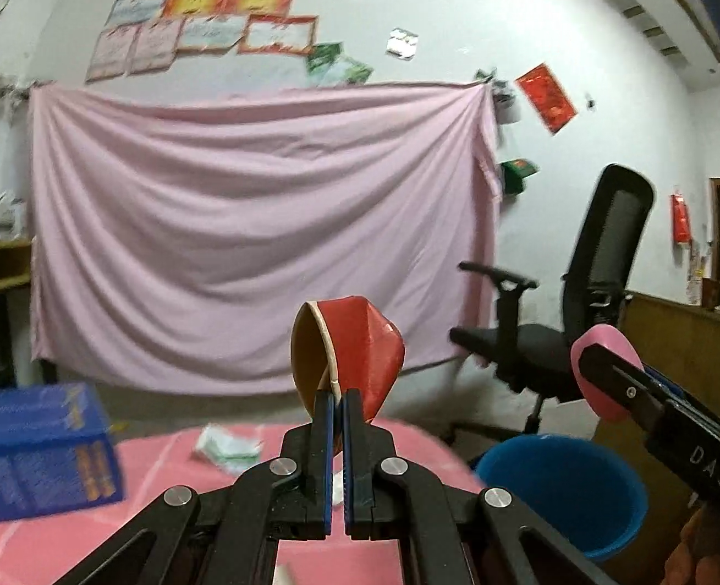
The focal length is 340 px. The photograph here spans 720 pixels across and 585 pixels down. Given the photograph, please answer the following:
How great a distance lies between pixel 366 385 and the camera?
0.410 feet

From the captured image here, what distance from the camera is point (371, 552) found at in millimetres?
193

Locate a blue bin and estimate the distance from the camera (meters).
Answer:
[562,492], 0.402 meters

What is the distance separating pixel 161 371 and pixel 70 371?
0.456m

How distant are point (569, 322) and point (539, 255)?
82.2cm

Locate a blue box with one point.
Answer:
(29, 454)

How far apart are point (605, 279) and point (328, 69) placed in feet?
3.660

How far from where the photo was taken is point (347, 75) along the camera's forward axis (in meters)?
1.061

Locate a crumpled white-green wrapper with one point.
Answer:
(227, 448)

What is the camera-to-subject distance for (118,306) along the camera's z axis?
0.892 m

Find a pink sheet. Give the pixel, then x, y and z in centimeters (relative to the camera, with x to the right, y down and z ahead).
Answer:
(265,239), at (-29.2, -17.0, 102.2)

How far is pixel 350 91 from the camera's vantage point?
1046 mm

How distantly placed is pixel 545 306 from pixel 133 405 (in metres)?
1.799

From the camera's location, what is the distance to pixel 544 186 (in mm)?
1316

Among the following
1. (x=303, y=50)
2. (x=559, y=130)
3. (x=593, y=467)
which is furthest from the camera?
(x=559, y=130)

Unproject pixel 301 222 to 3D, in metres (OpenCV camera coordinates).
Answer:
(-0.184, -0.225, 1.048)

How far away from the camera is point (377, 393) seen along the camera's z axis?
12.7cm

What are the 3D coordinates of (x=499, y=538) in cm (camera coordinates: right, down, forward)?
(2.9, 4.7, 4.9)

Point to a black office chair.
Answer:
(568, 305)

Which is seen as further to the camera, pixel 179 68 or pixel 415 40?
pixel 415 40

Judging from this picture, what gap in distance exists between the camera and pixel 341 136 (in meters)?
1.049

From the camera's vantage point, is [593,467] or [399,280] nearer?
[593,467]

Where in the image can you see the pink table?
[29, 547]
